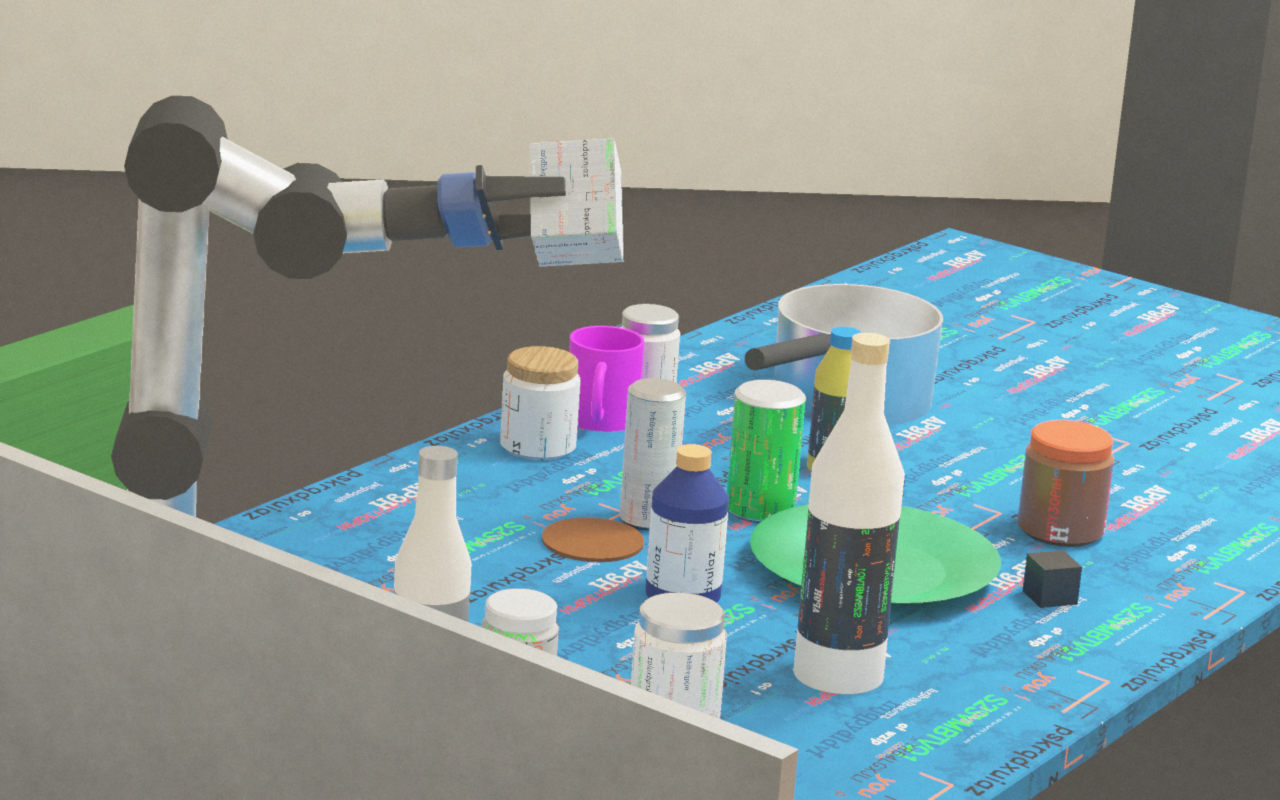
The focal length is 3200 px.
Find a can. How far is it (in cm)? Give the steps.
Pixel: (765, 449)
Edges: (759, 522), (771, 380)
Size in the image = √((771 − 759)² + (522 − 380)²) = 143 px
Actual size ≈ 13.3 cm
Distance = focal length × actual size / size in the image = 3200 × 13.3 / 143 = 297.6 cm
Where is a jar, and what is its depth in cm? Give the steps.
Pixel: (1066, 483)
Edges: (1058, 545), (1074, 421)
Size in the image = √((1074 − 1058)² + (545 − 421)²) = 125 px
Actual size ≈ 11.8 cm
Distance = focal length × actual size / size in the image = 3200 × 11.8 / 125 = 302.1 cm
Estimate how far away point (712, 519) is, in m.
2.780
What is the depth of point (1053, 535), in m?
2.984
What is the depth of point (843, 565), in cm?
262.6
